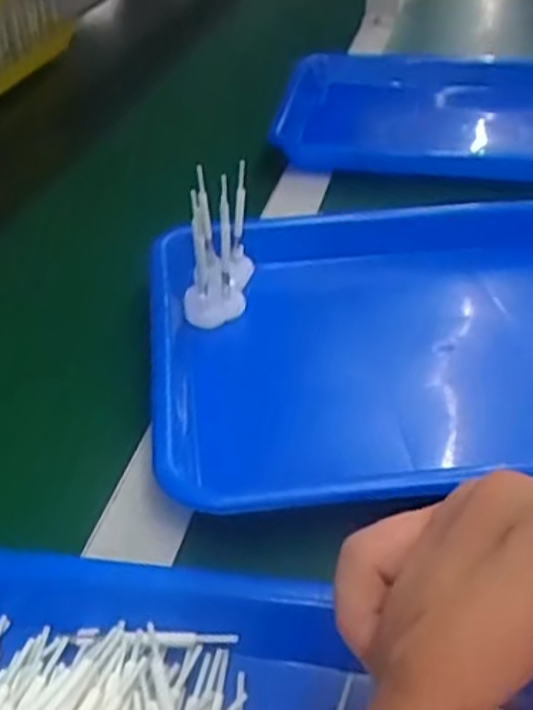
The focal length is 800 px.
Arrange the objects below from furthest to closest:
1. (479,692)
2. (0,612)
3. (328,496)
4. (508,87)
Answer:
(508,87), (328,496), (0,612), (479,692)

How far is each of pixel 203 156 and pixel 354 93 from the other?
2.414 feet

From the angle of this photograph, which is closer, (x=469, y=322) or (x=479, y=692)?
(x=479, y=692)

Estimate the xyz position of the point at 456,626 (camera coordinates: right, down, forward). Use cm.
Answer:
(4.2, 6.0, 18.1)

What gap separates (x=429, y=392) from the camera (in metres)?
0.433

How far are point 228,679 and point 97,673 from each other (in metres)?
0.049

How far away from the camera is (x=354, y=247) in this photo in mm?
537

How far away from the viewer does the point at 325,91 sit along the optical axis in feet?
2.618

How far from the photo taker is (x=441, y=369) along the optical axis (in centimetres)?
45.1

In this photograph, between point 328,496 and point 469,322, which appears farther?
point 469,322

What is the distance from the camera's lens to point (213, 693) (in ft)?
0.941

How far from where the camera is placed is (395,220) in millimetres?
538

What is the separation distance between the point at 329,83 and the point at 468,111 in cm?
14.4

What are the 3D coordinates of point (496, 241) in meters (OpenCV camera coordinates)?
(0.153, -0.076, 0.542)

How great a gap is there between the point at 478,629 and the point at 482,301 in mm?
351

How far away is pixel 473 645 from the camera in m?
0.176

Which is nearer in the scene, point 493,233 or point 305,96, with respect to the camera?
point 493,233

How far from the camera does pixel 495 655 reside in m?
0.175

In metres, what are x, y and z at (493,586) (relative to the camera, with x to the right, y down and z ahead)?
(0.051, 0.052, 0.183)

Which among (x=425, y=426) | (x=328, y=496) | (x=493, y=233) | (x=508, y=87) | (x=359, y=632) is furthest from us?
(x=508, y=87)

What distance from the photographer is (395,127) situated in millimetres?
804

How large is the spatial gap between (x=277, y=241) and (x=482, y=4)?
2.995 feet

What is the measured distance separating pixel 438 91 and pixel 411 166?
0.651 feet
